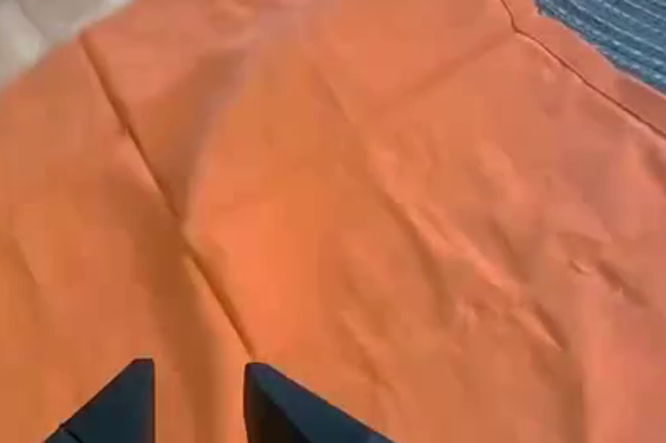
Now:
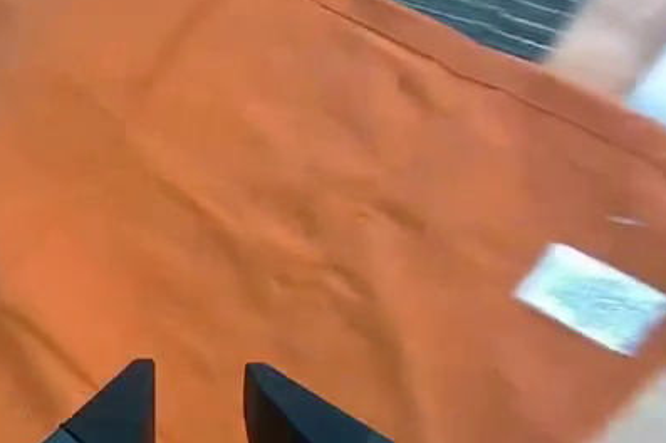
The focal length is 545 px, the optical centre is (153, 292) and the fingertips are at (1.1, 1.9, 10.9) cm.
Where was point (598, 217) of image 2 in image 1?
out of view
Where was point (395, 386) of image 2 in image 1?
[569, 433]
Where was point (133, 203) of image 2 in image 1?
[344, 201]
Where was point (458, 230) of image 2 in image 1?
out of view
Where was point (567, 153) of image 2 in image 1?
out of view
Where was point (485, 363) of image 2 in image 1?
out of view
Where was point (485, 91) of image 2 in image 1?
out of view
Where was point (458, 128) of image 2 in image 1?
out of view
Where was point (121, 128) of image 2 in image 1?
[356, 134]
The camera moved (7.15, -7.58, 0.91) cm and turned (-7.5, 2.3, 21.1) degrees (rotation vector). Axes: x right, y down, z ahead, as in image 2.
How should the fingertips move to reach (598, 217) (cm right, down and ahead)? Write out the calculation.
Match in image 1: out of view, so can't triangulate
Estimated depth ≈ 20.5 cm
Right of the camera ≈ 17.0 cm
Down from the camera ≈ -2.9 cm
From the fingertips = (right, down, depth) - fingertips = (17.0, -2.9, 20.5) - (1.1, 1.9, 10.9) = (15.9, -4.8, 9.6) cm
Between the fingers? no
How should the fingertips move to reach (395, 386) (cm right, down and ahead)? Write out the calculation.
Match in image 1: (569, 433)
Lens distortion: small
With the camera's turn undone = (569, 433) rotated by (7.5, -2.3, -21.1) degrees = (542, 210)
Parallax in y = 210 - 386 = -176 px
Pixels from centre = 210 - 292 = -82 px
Depth = (focal length * move down - pixels from centre * move ahead) / parallax = (545 * (-7.58) - (-82) * 0.91) / (-176) = (-4131.1 - (-74.62)) / (-176) = -4056.48 / (-176) = 23.0 cm
Right of the camera = (x - centre x) * depth / focal length = (395 - 153) * 23.0 / 545 = 10.2 cm
Down from the camera = (y - centre y) * depth / focal length = (386 - 292) * 23.0 / 545 = 4.0 cm
From the fingertips = (right, down, depth) - fingertips = (10.2, 4.0, 23.0) - (1.1, 1.9, 10.9) = (9.1, 2.1, 12.1) cm
Between the fingers? no
